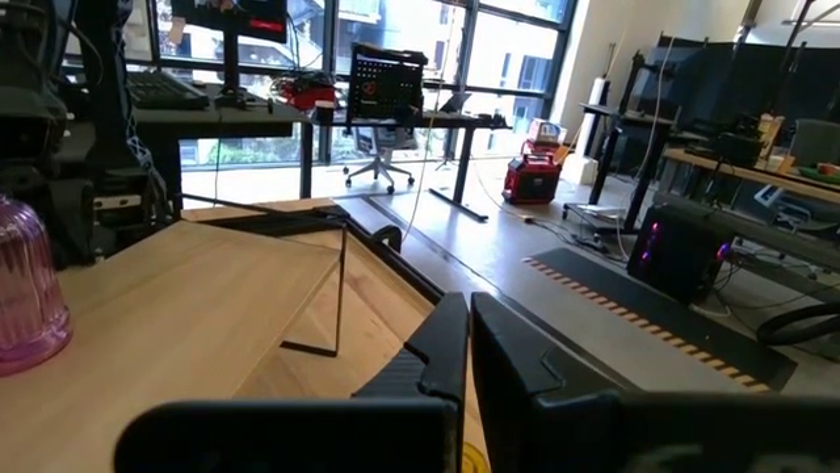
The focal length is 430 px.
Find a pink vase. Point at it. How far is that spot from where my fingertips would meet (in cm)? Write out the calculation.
Where the fingertips would meet: at (469, 309), depth ~ 10.9 cm
Pink vase: at (36, 333), depth ~ 27.4 cm
Forward = object depth - fingertip depth = 27.4 - 10.9 = 16.5 cm
Right of the fingertips ~ -26.5 cm
Down from the fingertips ~ 4.4 cm
Total distance = sqrt(forward**2 + right**2 + down**2) = sqrt(16.5**2 + (-26.5)**2 + 4.4**2) = 31.5 cm
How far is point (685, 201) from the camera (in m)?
2.866
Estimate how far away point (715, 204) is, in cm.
291.8
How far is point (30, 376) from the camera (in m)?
0.265
